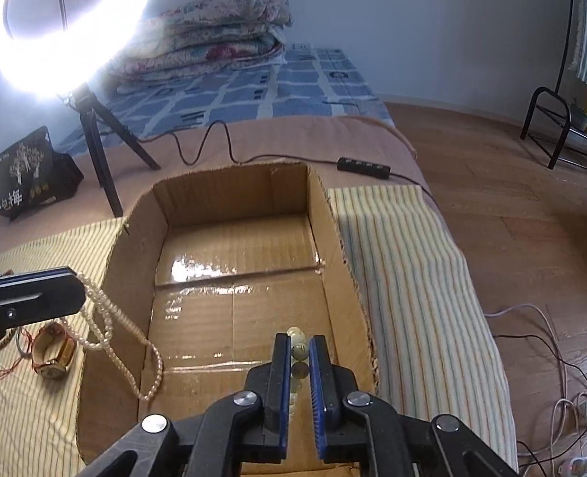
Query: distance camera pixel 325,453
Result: 6.2 cm.
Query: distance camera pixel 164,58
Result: 89.2 cm.
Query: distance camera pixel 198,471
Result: 4.7 cm.
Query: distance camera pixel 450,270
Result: 25.5 cm.
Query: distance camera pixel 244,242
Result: 28.2 cm.
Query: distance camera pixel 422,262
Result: 26.2 cm.
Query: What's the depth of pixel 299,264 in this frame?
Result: 25.9 cm.
